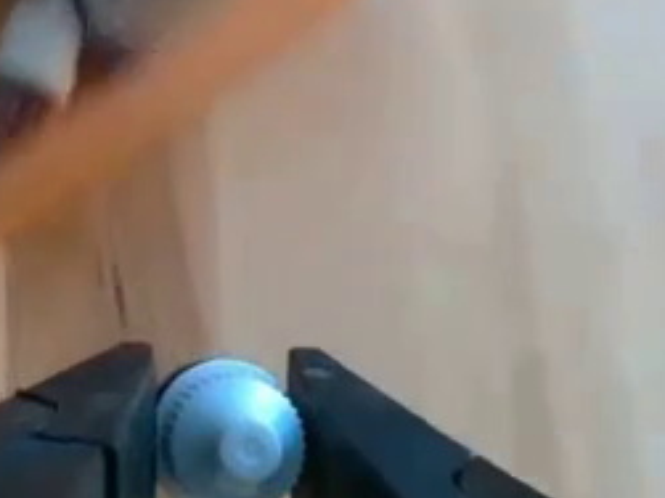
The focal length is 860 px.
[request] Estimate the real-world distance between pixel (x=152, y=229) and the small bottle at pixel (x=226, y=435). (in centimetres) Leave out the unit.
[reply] 8.3
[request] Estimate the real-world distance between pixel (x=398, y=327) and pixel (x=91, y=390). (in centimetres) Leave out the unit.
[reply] 10.0
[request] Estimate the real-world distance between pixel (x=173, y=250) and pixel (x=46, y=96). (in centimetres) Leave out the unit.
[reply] 3.8
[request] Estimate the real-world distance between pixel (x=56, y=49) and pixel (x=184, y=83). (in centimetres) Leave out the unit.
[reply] 2.5
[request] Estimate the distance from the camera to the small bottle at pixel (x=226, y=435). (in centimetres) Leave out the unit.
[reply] 8.9
